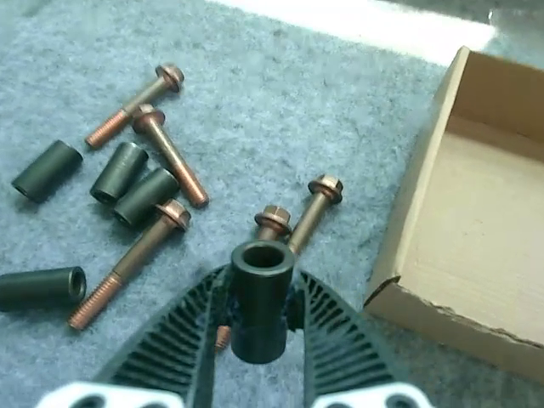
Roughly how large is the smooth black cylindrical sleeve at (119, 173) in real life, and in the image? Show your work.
True span ≈ 3.6 cm
Edge pixels: (101, 201), (138, 146)
Span in the image = √((138 - 101)² + (201 - 146)²) = 66 px
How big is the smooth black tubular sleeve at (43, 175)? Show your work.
True span ≈ 3.5 cm
Edge pixels: (24, 195), (72, 148)
Span in the image = √((72 - 24)² + (195 - 148)²) = 67 px
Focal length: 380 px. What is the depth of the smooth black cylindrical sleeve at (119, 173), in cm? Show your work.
Distance from the camera = focal length · true span / span in the image = 380 · 3.6 / 66 = 20.7 cm
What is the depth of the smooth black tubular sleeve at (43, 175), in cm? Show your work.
Distance from the camera = focal length · true span / span in the image = 380 · 3.5 / 67 = 19.9 cm
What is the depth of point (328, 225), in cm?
21.2
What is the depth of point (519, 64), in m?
0.212
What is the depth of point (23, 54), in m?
0.271
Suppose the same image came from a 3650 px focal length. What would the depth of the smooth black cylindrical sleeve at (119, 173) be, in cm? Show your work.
Distance from the camera = focal length · true span / span in the image = 3650 · 3.6 / 66 = 199.1 cm
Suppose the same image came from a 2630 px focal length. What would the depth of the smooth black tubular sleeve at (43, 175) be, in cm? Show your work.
Distance from the camera = focal length · true span / span in the image = 2630 · 3.5 / 67 = 137.4 cm
